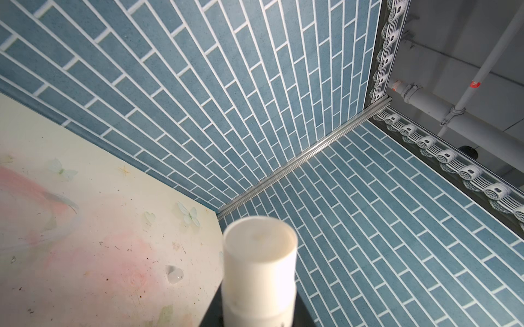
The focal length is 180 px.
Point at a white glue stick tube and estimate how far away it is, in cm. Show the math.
Pixel: (261, 241)
Edges: (224, 271), (294, 272)
Size in pixels = √((294 − 224)² + (272 − 271)²) = 70 px
Real size ≈ 2.3 cm
Distance = focal length × real size ÷ size in pixels = 180 × 2.3 ÷ 70 = 5.9 cm
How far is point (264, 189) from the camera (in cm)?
89.8
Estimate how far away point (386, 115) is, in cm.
81.3
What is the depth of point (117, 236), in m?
0.37
